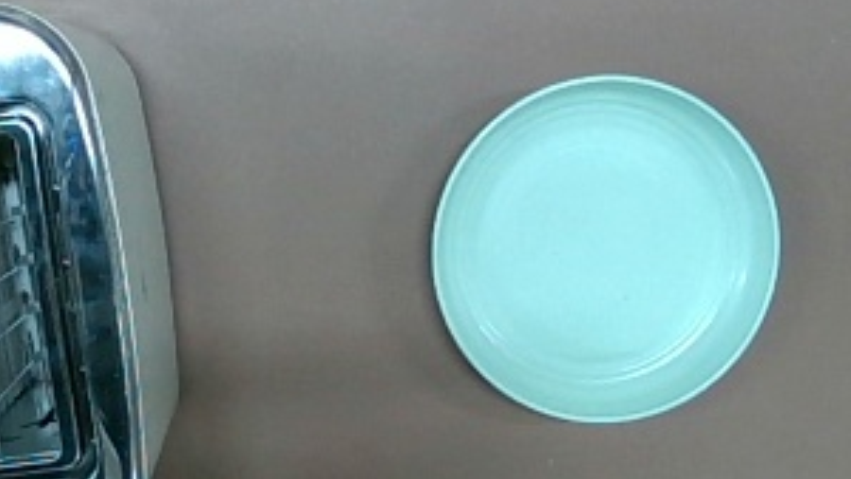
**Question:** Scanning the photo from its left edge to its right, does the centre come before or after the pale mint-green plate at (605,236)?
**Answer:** Before

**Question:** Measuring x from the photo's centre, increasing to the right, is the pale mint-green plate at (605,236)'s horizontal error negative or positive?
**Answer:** Positive

